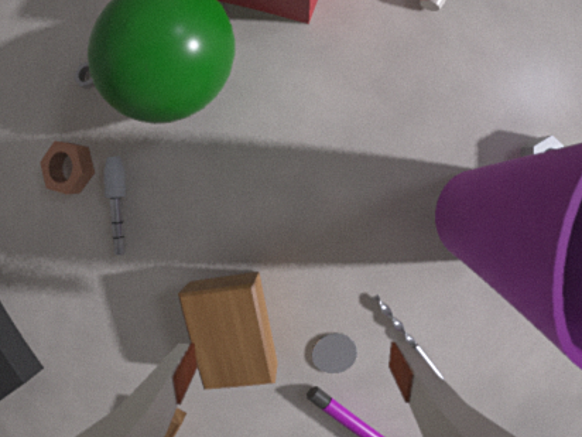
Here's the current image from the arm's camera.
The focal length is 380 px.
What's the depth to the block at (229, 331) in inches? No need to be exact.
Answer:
6 in
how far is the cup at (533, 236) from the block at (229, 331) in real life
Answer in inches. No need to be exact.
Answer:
5 in
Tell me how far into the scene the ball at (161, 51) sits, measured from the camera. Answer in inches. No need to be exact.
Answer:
5 in
